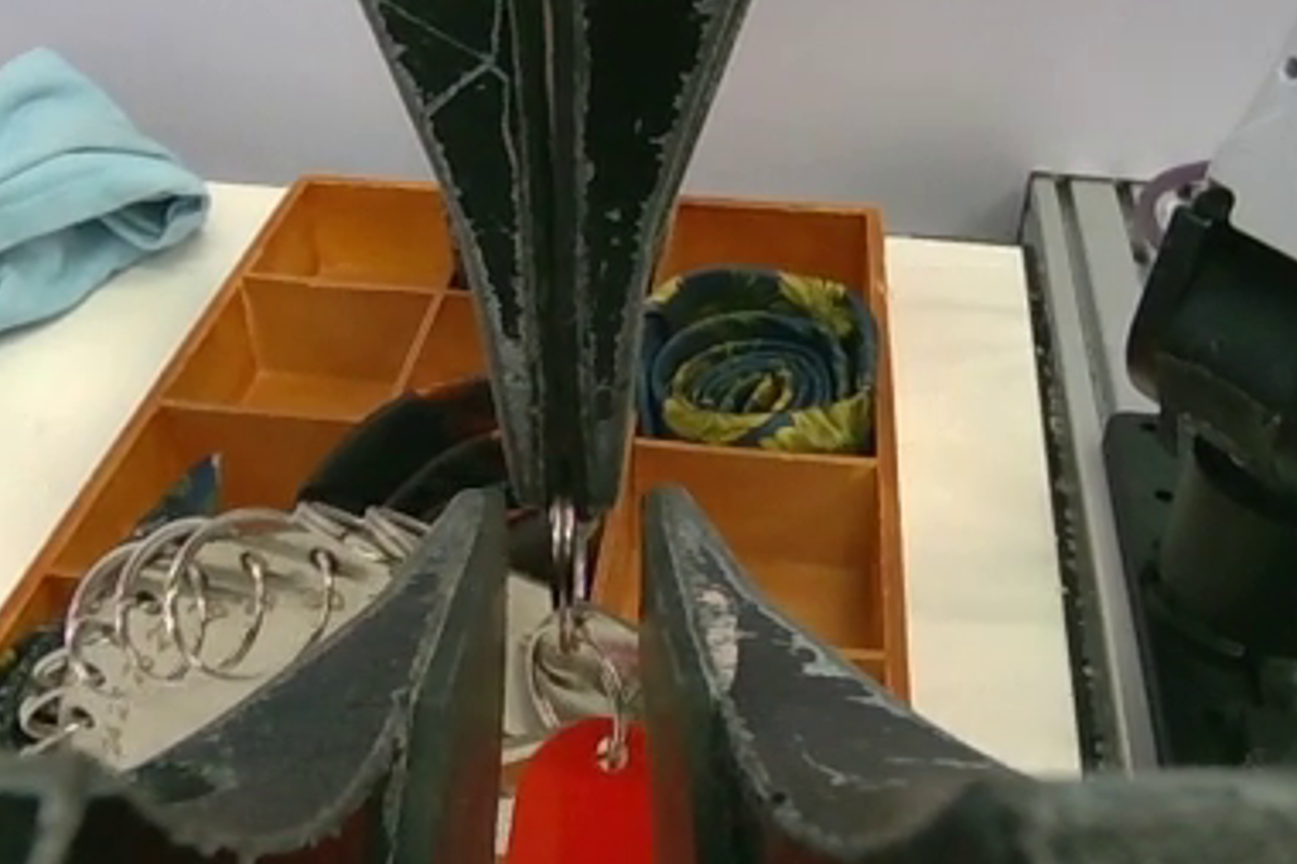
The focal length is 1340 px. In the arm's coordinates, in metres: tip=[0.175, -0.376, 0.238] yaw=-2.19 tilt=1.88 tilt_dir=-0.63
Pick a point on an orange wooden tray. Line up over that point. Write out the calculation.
Orange wooden tray: at (339, 312)
Where the gripper would land: (569, 514)
Gap right in the image ≈ -0.106 m
Gap up in the image ≈ 0.338 m
Image right, in the arm's axes = (cos(yaw), sin(yaw)) = (cos(-2.19), sin(-2.19)) = (-0.580, -0.814)
Image up, in the arm's axes = (-sin(yaw), cos(yaw)) = (0.814, -0.580)
Move = gap right × image right + gap up × image up = -0.106 × (-0.580, -0.814) + 0.338 × (0.814, -0.580) = (0.337, -0.110) m
Goal = tip + move = (0.175, -0.376) + (0.337, -0.110) = (0.512, -0.486) m
Length of the move = √(0.337² + (-0.110)²) = 0.354 m
Lined up already (within 0.02 m)? 0.354 ≥ 0.02, so no
